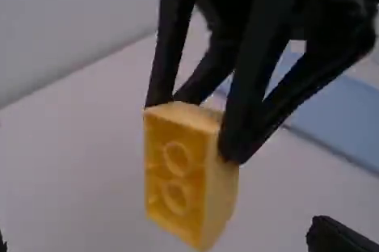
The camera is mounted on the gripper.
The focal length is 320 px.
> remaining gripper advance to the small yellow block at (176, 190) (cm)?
2.0 cm
